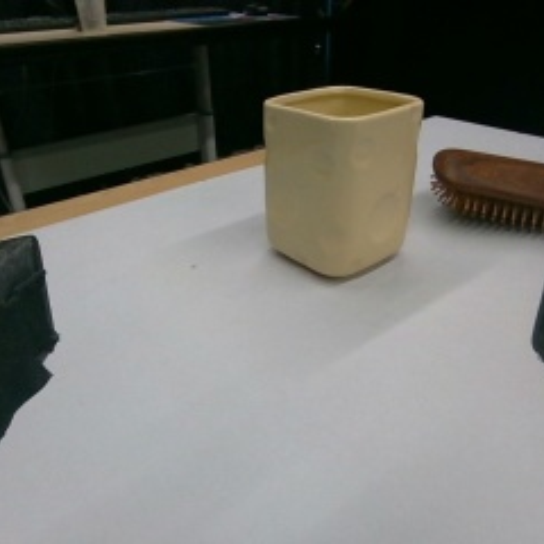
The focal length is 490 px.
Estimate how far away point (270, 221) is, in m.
0.352
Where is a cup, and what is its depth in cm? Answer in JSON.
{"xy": [341, 130], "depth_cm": 27.9}
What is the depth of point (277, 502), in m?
0.196
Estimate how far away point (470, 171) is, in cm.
42.0
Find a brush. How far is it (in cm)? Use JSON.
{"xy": [520, 193], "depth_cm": 38.0}
